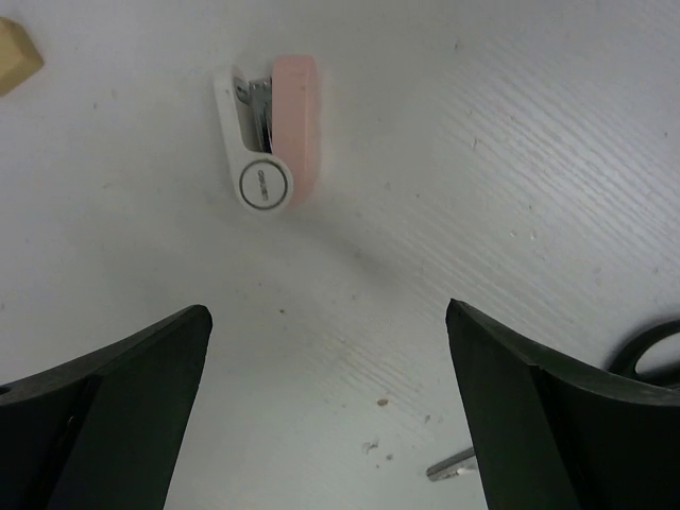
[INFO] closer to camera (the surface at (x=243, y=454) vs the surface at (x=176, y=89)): The surface at (x=176, y=89)
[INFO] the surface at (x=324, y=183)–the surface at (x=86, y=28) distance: 13.5 cm
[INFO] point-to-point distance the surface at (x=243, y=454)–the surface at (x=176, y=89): 19.6 cm
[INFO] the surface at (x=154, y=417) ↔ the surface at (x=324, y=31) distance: 16.7 cm
